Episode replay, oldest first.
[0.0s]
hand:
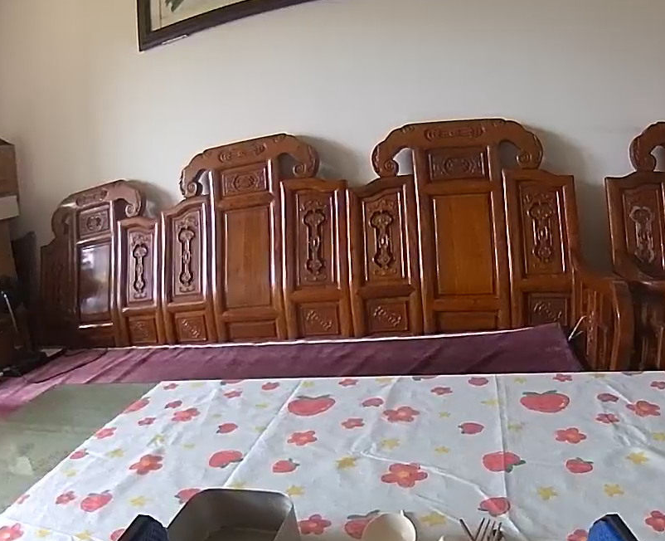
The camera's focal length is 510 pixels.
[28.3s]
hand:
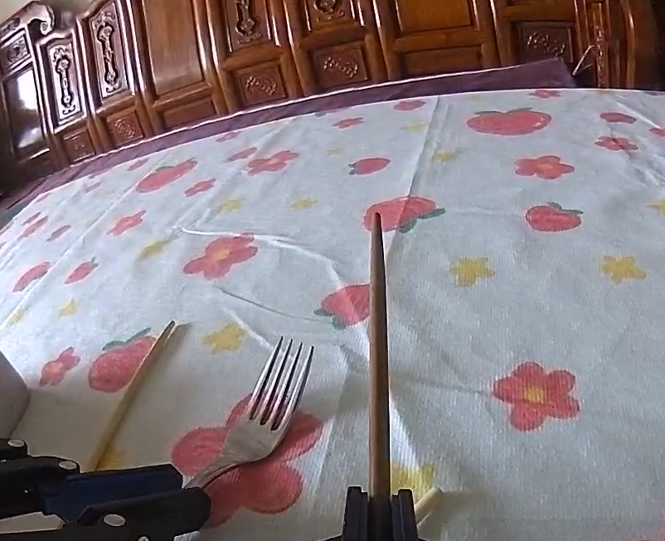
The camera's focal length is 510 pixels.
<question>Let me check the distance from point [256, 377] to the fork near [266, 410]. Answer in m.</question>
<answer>0.03 m</answer>
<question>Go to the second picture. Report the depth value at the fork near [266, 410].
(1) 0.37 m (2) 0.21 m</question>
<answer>(2) 0.21 m</answer>
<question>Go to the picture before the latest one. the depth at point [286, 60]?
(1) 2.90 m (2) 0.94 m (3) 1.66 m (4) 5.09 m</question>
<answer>(3) 1.66 m</answer>
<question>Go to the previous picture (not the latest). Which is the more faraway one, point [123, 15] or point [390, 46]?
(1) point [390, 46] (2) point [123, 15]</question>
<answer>(2) point [123, 15]</answer>
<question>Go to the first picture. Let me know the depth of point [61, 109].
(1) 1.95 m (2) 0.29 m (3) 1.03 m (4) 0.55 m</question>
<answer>(1) 1.95 m</answer>
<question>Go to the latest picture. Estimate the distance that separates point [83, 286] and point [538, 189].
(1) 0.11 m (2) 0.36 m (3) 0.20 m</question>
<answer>(2) 0.36 m</answer>
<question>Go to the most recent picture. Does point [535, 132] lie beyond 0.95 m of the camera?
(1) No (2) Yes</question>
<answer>(1) No</answer>
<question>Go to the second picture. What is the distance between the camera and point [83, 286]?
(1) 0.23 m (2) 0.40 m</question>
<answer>(2) 0.40 m</answer>
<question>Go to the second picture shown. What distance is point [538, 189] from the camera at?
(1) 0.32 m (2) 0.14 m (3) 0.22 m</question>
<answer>(1) 0.32 m</answer>
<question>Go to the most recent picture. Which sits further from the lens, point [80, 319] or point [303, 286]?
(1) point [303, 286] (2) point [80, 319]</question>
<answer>(2) point [80, 319]</answer>
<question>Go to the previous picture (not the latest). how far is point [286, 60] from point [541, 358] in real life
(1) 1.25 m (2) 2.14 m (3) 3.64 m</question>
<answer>(1) 1.25 m</answer>
